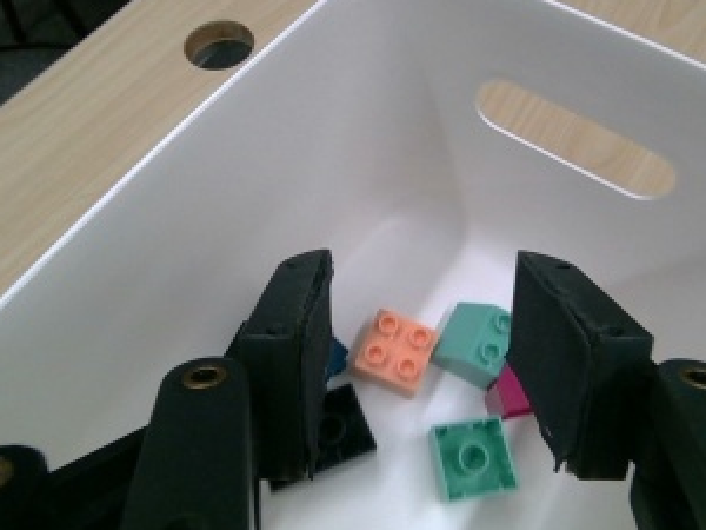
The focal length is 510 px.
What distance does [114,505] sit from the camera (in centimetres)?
6.5

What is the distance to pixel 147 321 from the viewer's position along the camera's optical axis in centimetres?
17.6

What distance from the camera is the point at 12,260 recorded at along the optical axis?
0.297 metres

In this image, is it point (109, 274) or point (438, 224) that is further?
point (438, 224)

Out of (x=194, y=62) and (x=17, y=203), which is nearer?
(x=17, y=203)

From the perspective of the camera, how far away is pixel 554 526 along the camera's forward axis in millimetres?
218

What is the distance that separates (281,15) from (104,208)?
301mm

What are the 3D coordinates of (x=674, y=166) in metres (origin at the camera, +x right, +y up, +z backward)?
(0.116, 0.036, -0.178)

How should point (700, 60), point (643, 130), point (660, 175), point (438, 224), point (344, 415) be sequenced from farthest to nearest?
point (700, 60) > point (660, 175) > point (438, 224) > point (344, 415) > point (643, 130)

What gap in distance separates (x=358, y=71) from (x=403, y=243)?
4.31 inches

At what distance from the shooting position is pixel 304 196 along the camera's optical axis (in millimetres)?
225

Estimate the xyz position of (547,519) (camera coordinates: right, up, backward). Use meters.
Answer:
(0.087, -0.114, -0.221)

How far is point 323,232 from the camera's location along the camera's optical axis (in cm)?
25.8

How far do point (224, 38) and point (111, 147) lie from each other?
4.71 inches

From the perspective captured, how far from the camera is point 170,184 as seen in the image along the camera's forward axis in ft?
0.504

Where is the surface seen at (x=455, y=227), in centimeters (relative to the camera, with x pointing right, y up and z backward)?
(5.7, 2.1, -28.0)

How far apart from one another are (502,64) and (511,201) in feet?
0.240

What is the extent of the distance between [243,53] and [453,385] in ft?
0.929

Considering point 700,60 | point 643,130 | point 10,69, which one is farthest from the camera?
point 10,69

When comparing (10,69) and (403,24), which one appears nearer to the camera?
(403,24)

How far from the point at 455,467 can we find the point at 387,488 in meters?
0.036

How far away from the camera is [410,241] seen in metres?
0.284

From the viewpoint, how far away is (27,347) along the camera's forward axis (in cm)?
13.5
